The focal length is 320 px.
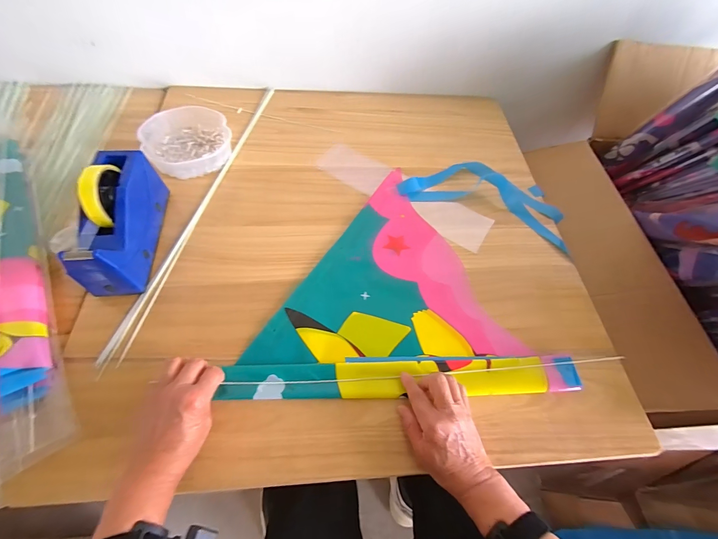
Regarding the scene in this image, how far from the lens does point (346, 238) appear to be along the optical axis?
534mm

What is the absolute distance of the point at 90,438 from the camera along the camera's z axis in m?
0.38

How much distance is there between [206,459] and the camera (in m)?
0.35

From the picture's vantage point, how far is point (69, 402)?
0.38m

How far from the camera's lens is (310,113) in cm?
70.1

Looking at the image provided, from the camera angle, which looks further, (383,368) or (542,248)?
(542,248)

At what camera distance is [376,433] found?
393mm

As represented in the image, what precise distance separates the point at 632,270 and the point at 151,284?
0.83 meters

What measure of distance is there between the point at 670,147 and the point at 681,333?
46.7cm

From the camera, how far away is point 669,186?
2.354 ft

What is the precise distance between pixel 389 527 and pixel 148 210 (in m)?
0.86

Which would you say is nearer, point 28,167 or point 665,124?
point 28,167

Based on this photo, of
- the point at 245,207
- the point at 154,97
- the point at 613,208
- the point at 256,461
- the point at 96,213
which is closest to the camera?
the point at 256,461

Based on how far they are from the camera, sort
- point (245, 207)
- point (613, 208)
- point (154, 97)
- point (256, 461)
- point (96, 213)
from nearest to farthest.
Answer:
point (256, 461)
point (96, 213)
point (245, 207)
point (613, 208)
point (154, 97)

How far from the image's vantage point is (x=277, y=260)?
0.52 m

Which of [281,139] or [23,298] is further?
[281,139]

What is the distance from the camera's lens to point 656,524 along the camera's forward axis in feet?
1.85

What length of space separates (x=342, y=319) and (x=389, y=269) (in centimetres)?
11.3

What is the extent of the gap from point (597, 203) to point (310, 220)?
60.6cm

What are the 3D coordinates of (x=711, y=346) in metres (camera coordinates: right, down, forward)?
(0.560, 0.122, 0.506)

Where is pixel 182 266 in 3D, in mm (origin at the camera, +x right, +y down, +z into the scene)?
(-272, -4, 489)

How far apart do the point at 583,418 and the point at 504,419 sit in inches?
4.23

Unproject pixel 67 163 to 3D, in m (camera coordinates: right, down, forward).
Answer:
(-0.539, -0.196, 0.586)
